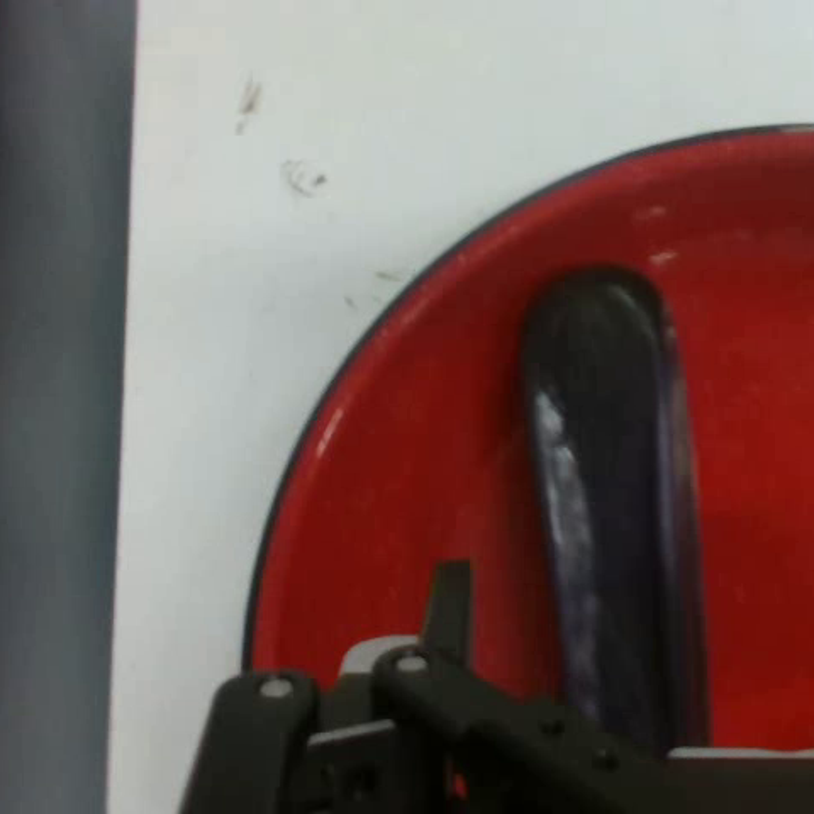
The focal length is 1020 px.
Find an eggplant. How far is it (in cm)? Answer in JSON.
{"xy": [606, 509], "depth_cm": 23.4}
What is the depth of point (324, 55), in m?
0.339
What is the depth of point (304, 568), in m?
0.261
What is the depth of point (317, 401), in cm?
26.9
